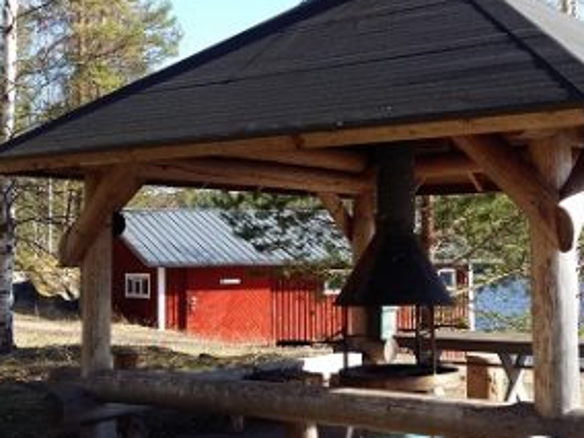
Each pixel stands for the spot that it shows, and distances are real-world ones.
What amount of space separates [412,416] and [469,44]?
8.00ft

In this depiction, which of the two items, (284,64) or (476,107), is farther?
(284,64)

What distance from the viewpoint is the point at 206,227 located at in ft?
100

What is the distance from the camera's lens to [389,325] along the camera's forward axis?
11163 millimetres

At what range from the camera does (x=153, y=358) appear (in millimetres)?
14151

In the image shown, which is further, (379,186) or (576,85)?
(379,186)

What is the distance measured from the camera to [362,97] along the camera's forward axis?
6.54 m

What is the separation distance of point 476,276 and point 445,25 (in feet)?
28.8

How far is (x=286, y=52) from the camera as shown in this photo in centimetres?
810

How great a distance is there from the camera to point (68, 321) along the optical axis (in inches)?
1090

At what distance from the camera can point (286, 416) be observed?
7518mm

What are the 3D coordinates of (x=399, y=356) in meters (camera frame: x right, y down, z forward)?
(1.20, 1.53, 11.83)

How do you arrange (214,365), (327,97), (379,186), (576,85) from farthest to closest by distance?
(214,365) > (379,186) > (327,97) > (576,85)

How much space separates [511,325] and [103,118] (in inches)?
368

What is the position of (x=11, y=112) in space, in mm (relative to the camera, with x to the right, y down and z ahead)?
(-3794, -1443, 13967)

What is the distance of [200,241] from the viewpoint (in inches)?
1147

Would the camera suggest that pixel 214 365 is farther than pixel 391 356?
Yes

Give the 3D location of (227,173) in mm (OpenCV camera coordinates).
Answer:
(-578, -404, 9305)

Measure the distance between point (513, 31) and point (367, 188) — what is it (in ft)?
14.5

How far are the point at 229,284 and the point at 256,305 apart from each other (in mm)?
935

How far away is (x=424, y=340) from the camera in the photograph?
8.38 meters

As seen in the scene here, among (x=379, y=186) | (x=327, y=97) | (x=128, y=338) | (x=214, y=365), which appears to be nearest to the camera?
(x=327, y=97)

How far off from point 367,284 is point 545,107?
2.35m
